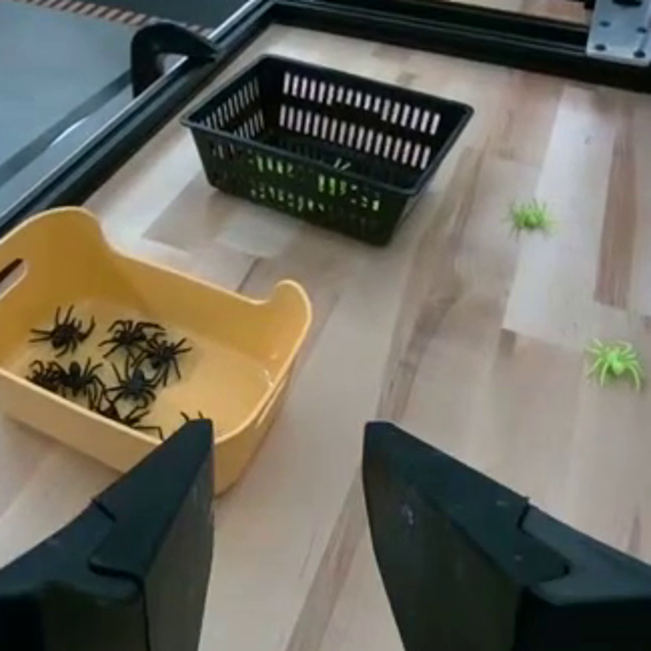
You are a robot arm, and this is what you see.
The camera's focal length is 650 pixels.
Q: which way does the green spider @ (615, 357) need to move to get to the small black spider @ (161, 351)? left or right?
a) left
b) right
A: a
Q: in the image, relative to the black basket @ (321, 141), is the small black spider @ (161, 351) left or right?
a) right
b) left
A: b
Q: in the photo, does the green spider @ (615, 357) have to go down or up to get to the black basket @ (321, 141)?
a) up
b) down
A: a
